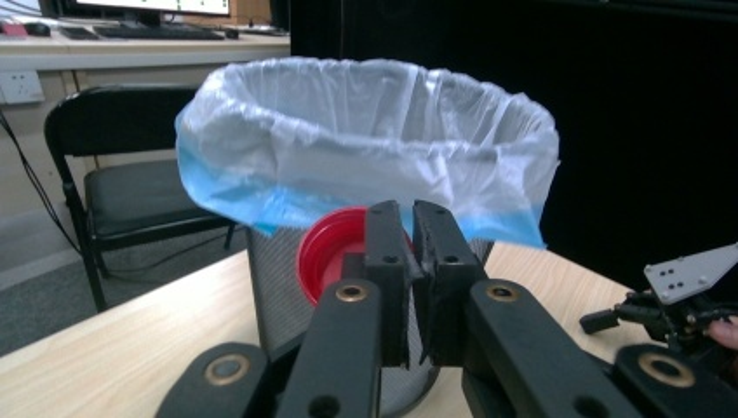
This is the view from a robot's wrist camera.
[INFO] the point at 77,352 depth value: 36 centimeters
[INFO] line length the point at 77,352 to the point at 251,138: 32 centimeters
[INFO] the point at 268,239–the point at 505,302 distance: 20 centimeters
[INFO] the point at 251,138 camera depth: 20 centimeters
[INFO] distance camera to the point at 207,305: 43 centimeters
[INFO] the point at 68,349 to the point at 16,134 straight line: 110 centimeters
